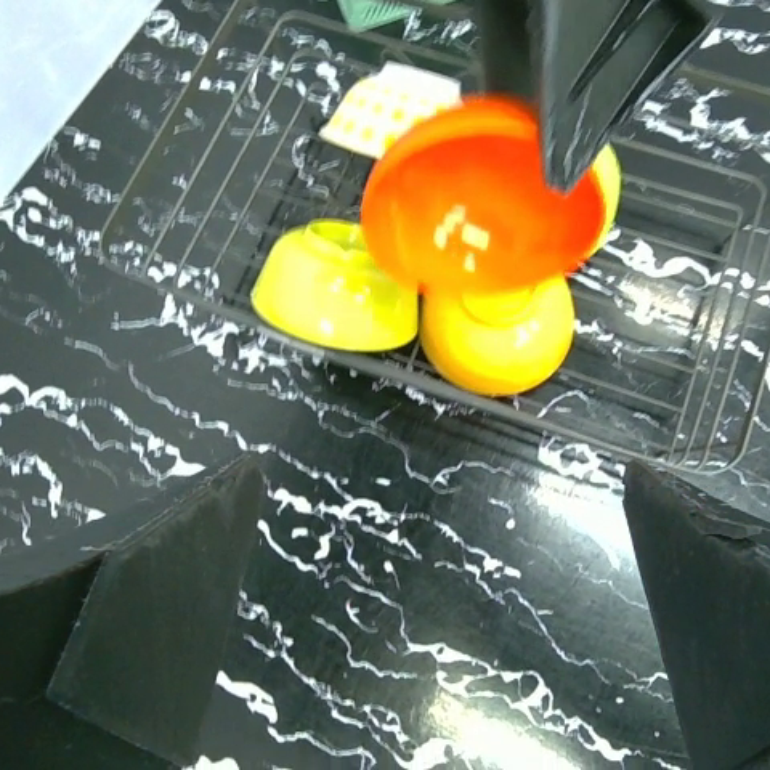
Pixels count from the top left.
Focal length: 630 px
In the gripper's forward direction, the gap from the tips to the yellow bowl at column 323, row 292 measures 0.206 meters.
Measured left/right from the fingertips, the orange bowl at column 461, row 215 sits 0.005 meters right.
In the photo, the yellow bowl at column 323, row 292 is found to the left of the gripper.
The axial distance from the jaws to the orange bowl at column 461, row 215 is 0.157 meters.
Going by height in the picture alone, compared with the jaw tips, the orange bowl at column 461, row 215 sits higher.
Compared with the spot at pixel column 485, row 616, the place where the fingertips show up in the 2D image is higher.
